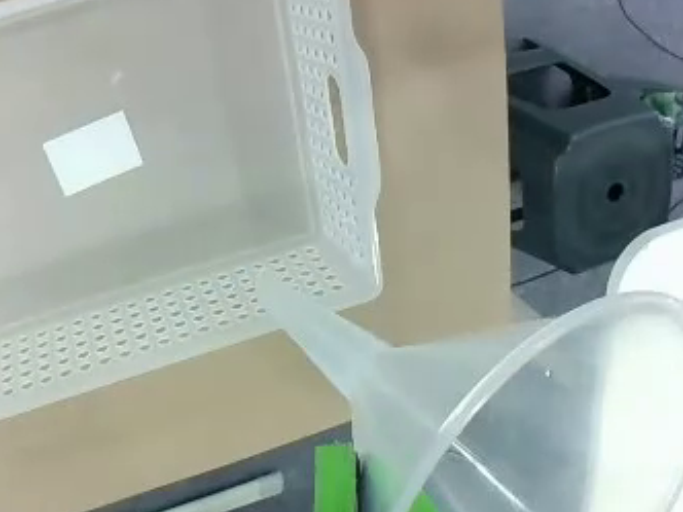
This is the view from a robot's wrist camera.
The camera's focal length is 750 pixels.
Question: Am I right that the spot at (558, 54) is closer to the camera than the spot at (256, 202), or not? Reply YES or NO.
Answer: NO.

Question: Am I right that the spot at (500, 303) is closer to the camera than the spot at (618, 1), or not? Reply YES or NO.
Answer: YES.

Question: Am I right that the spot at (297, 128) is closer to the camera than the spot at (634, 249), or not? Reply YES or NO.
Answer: YES.

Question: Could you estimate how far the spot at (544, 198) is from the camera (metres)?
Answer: 1.193 m.

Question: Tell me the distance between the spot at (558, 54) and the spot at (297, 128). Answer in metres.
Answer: 1.241 m.

